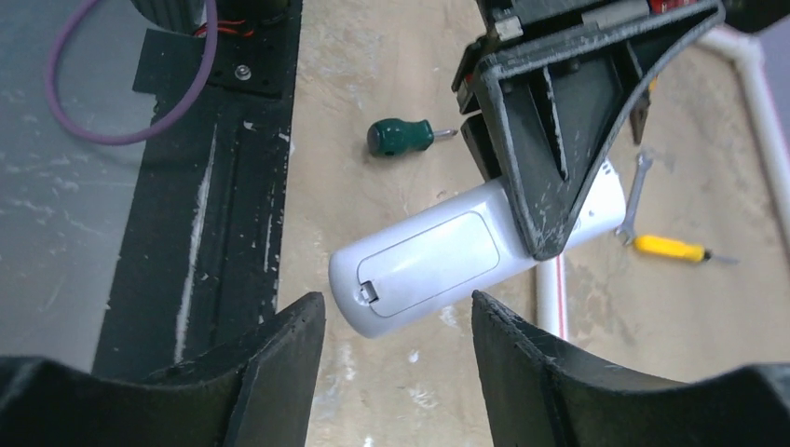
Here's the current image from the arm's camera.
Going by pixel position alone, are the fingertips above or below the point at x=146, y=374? The fingertips appear above the point at x=146, y=374 in the image.
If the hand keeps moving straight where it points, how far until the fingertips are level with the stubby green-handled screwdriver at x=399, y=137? The gripper's remaining advance to be level with the stubby green-handled screwdriver at x=399, y=137 is 217 millimetres.
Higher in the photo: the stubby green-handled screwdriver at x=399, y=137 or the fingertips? In the photo, the stubby green-handled screwdriver at x=399, y=137 appears higher than the fingertips.
